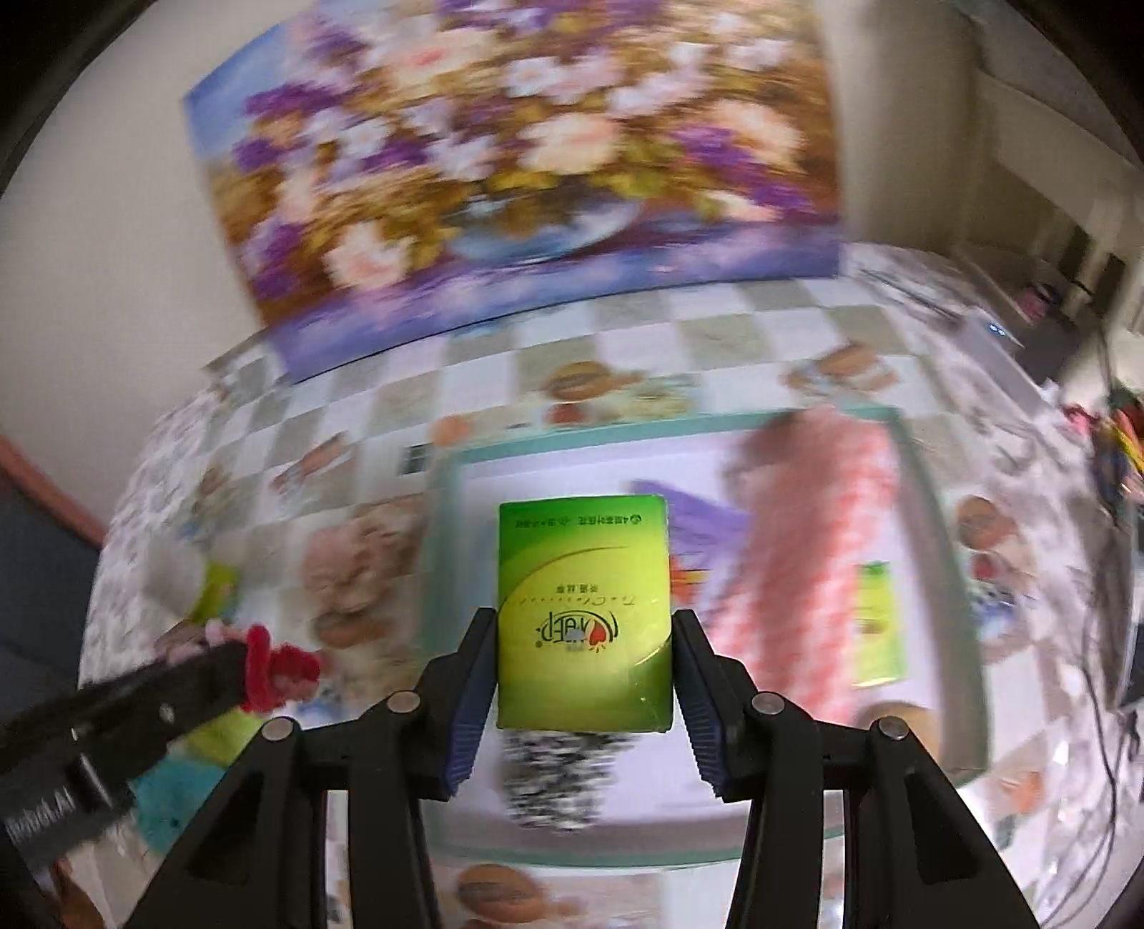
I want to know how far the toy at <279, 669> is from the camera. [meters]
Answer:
0.107 m
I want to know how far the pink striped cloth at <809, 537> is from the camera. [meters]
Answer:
0.185 m
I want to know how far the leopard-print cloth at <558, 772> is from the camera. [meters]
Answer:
0.173 m
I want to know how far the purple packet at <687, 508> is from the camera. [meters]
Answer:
0.229 m
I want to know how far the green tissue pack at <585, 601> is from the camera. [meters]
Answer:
0.107 m
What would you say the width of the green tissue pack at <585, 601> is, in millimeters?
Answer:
44 mm
